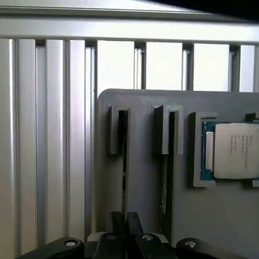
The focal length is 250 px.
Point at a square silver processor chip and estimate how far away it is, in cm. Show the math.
Position in the image: (235, 150)
Edges: (236, 179), (238, 122)
Size in pixels = √((238 − 236)² + (179 − 122)²) = 57 px
True size ≈ 4.3 cm
Distance = focal length × true size ÷ size in pixels = 250 × 4.3 ÷ 57 = 18.9 cm
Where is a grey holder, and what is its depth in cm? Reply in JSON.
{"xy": [143, 202], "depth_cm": 20.0}
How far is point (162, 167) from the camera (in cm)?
19.5
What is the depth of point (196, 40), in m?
0.203
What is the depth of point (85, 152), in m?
0.203
